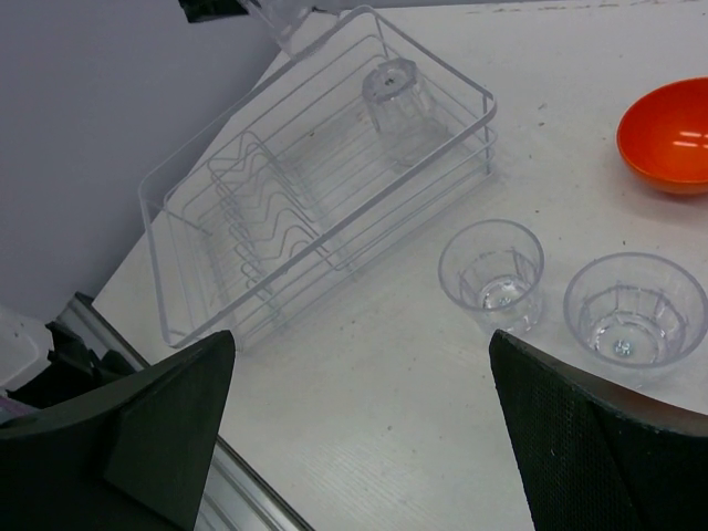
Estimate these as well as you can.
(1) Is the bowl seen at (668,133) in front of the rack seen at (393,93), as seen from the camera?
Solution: Yes
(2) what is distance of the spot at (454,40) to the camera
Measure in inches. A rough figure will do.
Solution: 25
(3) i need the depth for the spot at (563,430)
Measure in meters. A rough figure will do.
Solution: 0.09
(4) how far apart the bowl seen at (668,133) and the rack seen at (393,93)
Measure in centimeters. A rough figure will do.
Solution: 26
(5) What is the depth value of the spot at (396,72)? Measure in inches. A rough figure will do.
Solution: 19
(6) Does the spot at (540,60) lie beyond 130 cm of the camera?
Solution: No
